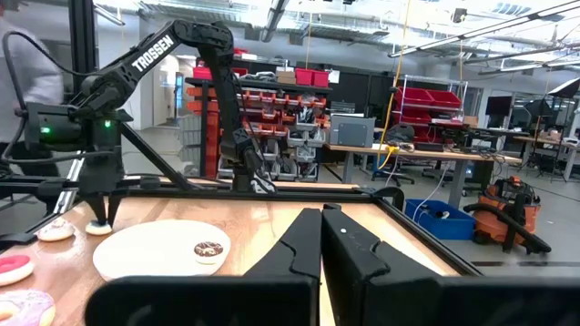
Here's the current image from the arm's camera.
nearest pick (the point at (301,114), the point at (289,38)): the point at (301,114)
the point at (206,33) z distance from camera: 2.0 feet
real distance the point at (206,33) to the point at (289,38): 15.7 feet
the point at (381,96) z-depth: 14.7 feet
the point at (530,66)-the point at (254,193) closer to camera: the point at (254,193)
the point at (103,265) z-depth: 1.3 feet
